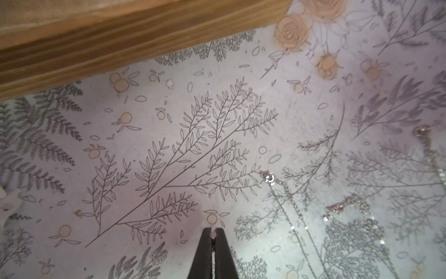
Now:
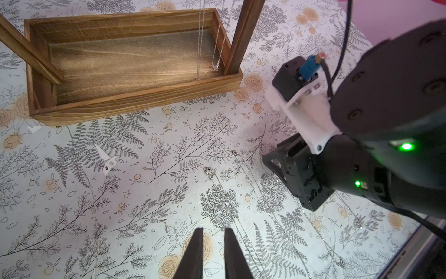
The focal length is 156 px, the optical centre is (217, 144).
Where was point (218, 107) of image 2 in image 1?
[234, 68]
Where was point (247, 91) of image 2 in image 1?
[306, 22]
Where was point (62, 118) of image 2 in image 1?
out of view
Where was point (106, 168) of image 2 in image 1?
[3, 214]
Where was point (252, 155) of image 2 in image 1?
[308, 182]
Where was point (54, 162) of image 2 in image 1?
out of view
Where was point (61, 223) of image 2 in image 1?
out of view
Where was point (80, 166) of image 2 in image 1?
out of view
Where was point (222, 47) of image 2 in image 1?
out of view
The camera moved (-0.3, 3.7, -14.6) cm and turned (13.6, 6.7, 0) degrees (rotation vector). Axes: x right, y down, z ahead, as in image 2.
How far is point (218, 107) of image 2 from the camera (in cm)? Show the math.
Same point in image 1: (234, 68)
Lens distortion: small, but non-square pixels can throw off triangulation
Depth by eye ≈ 28.0 cm
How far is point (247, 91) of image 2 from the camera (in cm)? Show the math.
Same point in image 1: (306, 22)
Lens distortion: small, but non-square pixels can throw off triangulation
Depth by eye ≈ 29.9 cm
